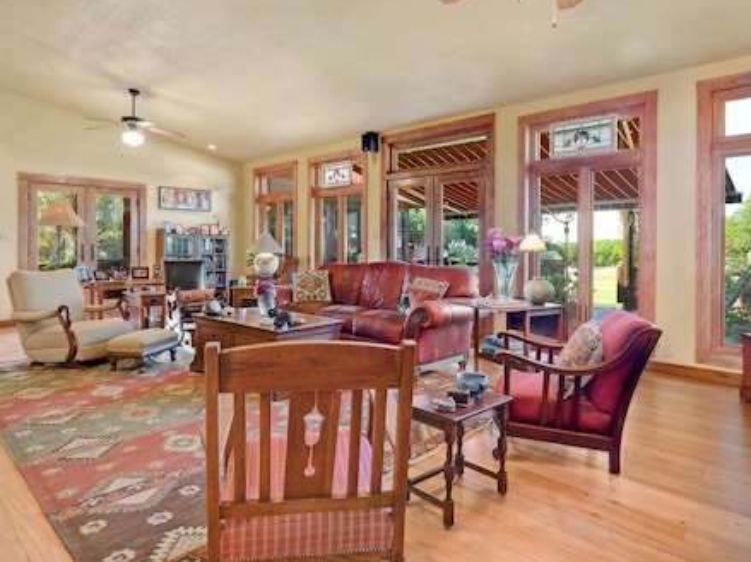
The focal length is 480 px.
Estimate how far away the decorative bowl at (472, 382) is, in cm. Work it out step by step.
Opposite edges: (456, 382), (488, 382)
Actual size ≈ 16.2 cm
Apparent size = 488 - 456 = 32 px
Distance from the camera = focal length · actual size / apparent size = 480 · 16.2 / 32 = 243.0 cm
